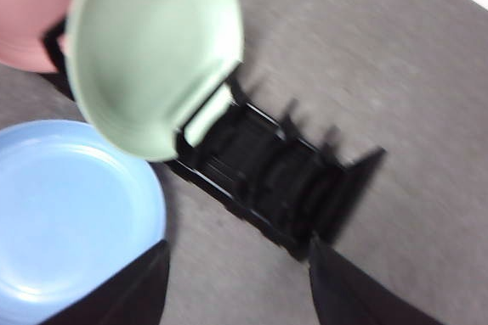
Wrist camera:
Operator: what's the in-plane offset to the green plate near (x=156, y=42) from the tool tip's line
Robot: Translate 7.8 cm to the left and 4.4 cm up.
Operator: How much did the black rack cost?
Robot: Can't tell from the photo.
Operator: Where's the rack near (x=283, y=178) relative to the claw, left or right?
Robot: Right, that's it.
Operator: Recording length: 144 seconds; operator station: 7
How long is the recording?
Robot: The recording is 144 seconds long.
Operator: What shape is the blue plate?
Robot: Round
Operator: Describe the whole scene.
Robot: A black rack stands on a grey surface with a pale green plate resting in it. A light blue plate lies to the left, and part of a pink object shows in the top left corner. Two dark gripper fingers reach in from the bottom edge.
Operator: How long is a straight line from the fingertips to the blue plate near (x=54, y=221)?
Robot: I'd put it at 29.7 cm.
